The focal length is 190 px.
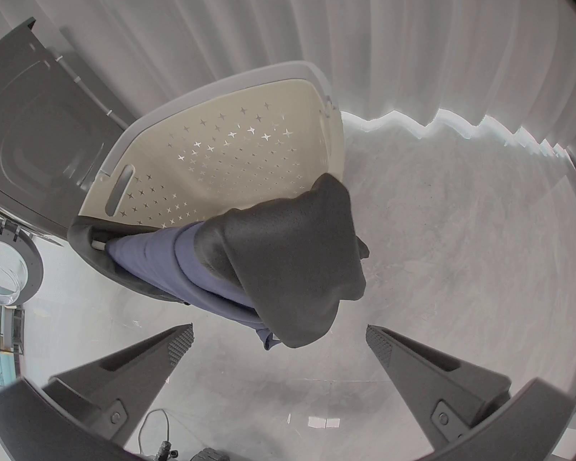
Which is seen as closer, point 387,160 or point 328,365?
point 328,365

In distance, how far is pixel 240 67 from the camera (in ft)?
1.33

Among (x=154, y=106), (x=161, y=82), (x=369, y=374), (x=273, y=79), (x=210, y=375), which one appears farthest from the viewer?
(x=154, y=106)

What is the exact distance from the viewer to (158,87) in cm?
47.4

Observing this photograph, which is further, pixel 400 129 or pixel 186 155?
pixel 400 129

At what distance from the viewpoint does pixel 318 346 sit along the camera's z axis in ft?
1.17

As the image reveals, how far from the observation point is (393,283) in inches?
14.90

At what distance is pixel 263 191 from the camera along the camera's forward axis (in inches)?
18.41

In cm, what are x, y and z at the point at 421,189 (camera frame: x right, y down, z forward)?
(37.8, -11.6, 45.9)

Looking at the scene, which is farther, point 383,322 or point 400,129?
point 400,129

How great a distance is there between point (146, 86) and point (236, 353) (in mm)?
892

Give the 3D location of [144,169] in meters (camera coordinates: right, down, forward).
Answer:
(-0.288, -0.125, 0.302)

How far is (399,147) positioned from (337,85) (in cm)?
27.6

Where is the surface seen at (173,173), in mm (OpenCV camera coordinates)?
(-259, -131, 368)

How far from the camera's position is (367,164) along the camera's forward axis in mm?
529

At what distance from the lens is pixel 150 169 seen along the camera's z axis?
0.32 m

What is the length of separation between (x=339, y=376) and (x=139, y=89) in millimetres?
1026

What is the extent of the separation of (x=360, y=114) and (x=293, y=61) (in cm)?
47.5

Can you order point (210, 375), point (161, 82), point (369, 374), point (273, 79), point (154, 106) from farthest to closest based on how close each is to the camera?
point (154, 106)
point (161, 82)
point (210, 375)
point (369, 374)
point (273, 79)

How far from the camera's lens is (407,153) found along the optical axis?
20.36 inches

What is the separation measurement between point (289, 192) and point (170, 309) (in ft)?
1.57

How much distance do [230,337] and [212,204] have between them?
36.2 centimetres

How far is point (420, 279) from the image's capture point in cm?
36.7
